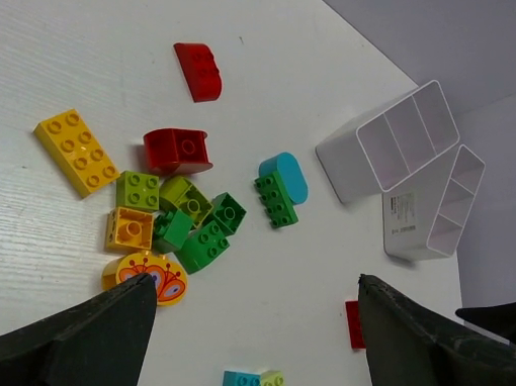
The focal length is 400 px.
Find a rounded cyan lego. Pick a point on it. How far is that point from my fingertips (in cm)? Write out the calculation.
Where the fingertips would meet: pixel (255, 283), depth ≈ 14.9 cm
Rounded cyan lego: pixel (284, 163), depth ≈ 46.0 cm
Ahead = object depth - fingertip depth = 46.0 - 14.9 = 31.1 cm
Right of the fingertips ≈ 2.3 cm
Down from the fingertips ≈ -10.4 cm
Distance = sqrt(ahead^2 + right^2 + down^2) = sqrt(31.1^2 + 2.3^2 + (-10.4)^2) = 32.9 cm
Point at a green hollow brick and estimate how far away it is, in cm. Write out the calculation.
Position in the image: (137, 188)
Edges: (116, 190), (157, 191)
Apparent span = sqrt((157 - 116)^2 + (191 - 190)^2) = 41 px
True span ≈ 3.5 cm
Distance from the camera = focal length * true span / apparent span = 400 * 3.5 / 41 = 34.1 cm
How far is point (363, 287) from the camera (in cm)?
14.0
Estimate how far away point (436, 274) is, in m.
0.752
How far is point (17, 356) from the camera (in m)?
0.072
